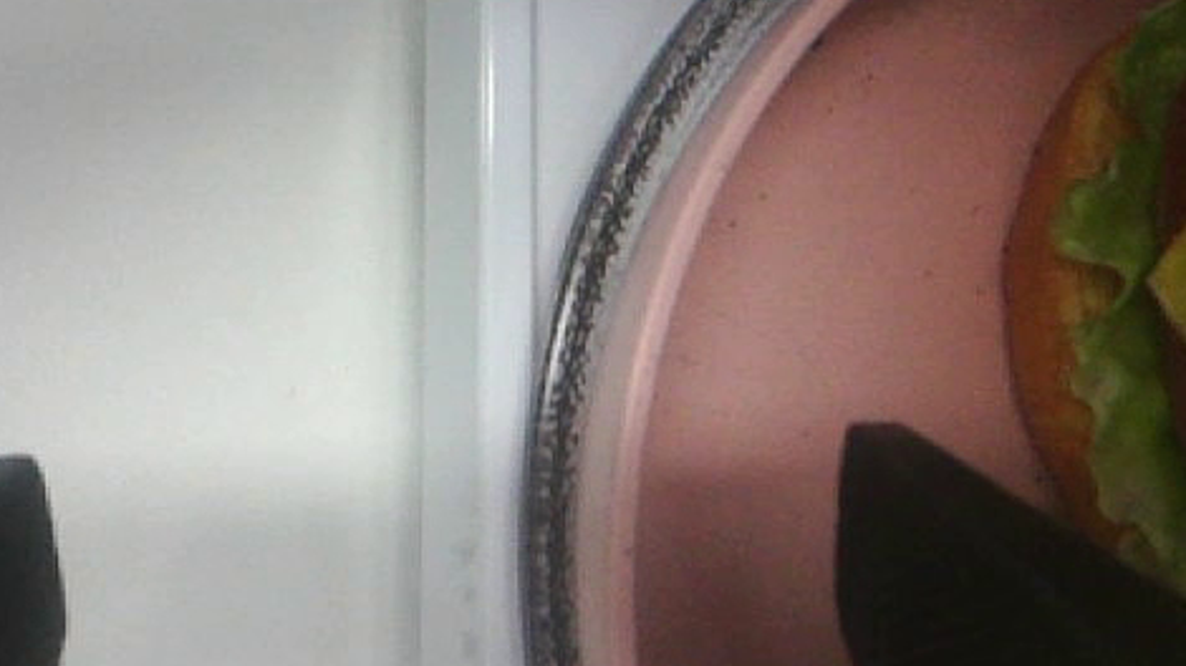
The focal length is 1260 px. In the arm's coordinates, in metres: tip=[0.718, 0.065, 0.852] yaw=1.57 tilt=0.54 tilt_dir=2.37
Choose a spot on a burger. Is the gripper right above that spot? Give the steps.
Burger: at (1121, 243)
Going straight down, the gripper lands at: (184, 394)
Offset right in the picture ≈ 0.097 m
Offset up in the picture ≈ 0.026 m
Picture right, in the arm's axes = (cos(yaw), sin(yaw)) = (cos(1.57), sin(1.57)) = (0.001, 1.000)
Picture up, in the arm's axes = (-sin(yaw), cos(yaw)) = (-1.000, 0.001)
Move = offset right · picture right + offset up · picture up = 0.097 · (0.001, 1.000) + 0.026 · (-1.000, 0.001) = (-0.026, 0.097) m
New position = tip + move = (0.718, 0.065) + (-0.026, 0.097) = (0.692, 0.162) m
Distance to move = √((-0.026)² + 0.097²) = 0.100 m
Lined up (within 0.02 m)? 0.100 ≥ 0.02, so no
